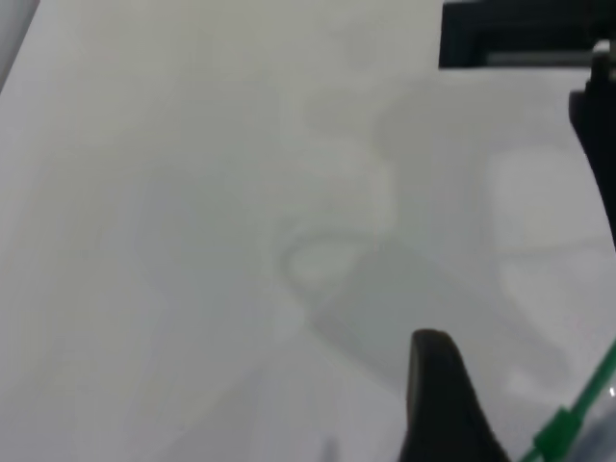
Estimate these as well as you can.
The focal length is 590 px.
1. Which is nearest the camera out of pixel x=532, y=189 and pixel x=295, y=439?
pixel x=295, y=439
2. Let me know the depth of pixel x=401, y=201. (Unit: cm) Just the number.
38.1
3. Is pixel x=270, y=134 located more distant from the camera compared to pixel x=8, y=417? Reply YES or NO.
YES.
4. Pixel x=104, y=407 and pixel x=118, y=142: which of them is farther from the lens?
pixel x=118, y=142
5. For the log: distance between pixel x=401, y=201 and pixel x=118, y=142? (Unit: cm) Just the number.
20.2
